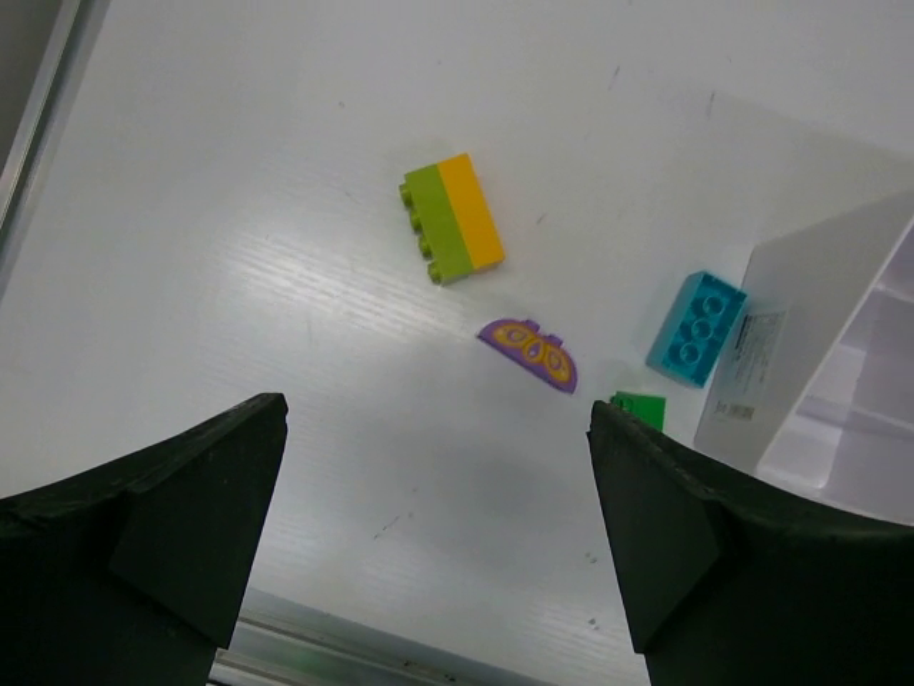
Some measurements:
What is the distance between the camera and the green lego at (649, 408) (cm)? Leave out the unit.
32.1
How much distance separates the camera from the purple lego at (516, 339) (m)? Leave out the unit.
0.316
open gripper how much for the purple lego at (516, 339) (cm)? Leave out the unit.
2.0
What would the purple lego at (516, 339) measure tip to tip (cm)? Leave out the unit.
5.6
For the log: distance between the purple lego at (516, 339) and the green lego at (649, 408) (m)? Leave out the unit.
0.086
